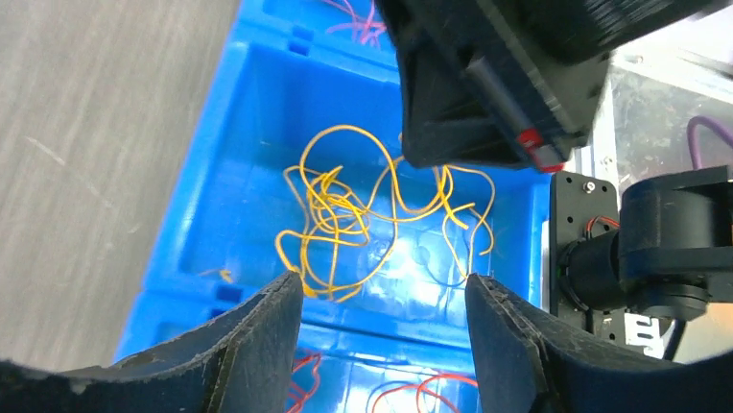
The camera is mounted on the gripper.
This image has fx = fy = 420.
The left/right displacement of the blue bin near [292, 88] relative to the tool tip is 0.062 metres left.
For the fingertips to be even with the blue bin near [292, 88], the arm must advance 0.152 metres.
